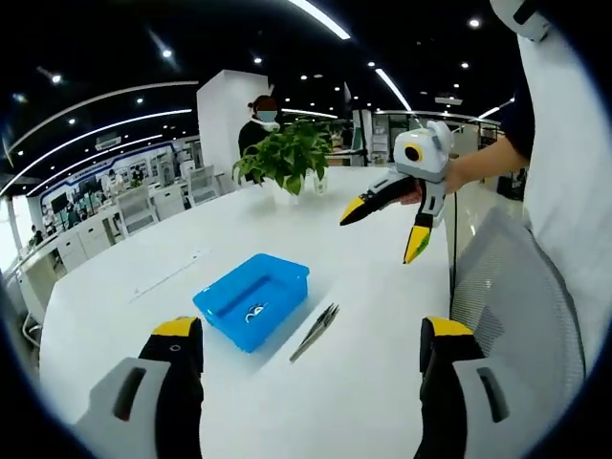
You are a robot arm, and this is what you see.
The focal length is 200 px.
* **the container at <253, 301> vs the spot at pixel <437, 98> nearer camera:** the container at <253, 301>
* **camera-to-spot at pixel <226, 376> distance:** 8 inches
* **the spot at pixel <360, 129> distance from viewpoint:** 72 inches
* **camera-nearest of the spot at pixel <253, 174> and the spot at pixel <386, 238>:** the spot at pixel <386, 238>
